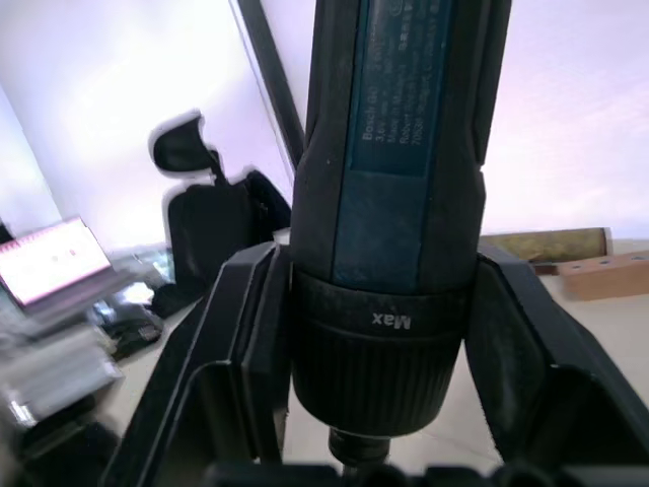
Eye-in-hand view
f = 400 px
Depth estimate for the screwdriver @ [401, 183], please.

6.9 centimeters.

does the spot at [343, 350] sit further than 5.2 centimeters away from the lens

Yep.

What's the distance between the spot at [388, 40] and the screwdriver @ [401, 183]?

2.4 centimeters.

